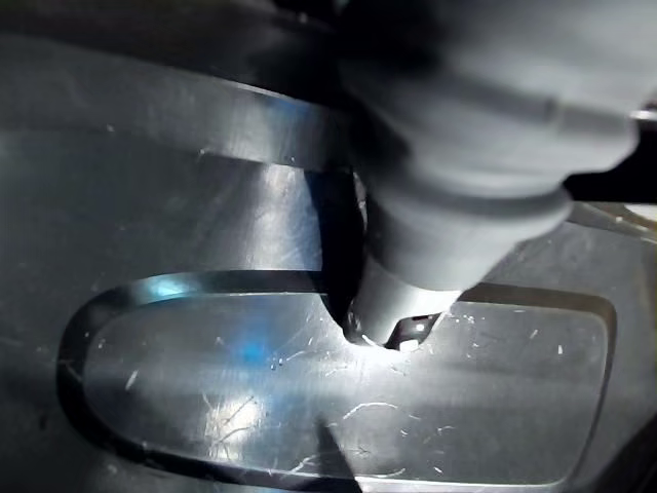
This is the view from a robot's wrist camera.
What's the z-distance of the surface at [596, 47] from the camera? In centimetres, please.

7.8

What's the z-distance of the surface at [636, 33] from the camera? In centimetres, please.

7.4

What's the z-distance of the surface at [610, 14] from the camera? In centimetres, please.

7.2

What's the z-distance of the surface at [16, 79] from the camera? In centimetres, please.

12.7

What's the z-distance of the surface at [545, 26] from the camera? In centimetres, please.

7.7

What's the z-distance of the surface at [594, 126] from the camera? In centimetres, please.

9.4

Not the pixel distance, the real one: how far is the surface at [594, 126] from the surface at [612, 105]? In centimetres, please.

0.7

